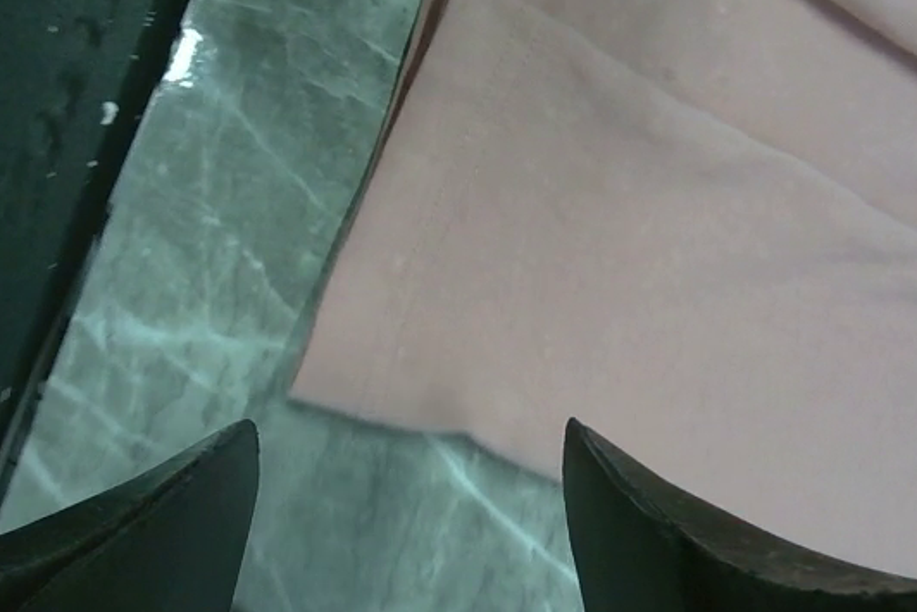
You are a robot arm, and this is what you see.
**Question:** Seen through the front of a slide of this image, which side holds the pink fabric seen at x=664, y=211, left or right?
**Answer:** right

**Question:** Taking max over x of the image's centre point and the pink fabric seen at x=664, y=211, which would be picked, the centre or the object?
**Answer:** the object

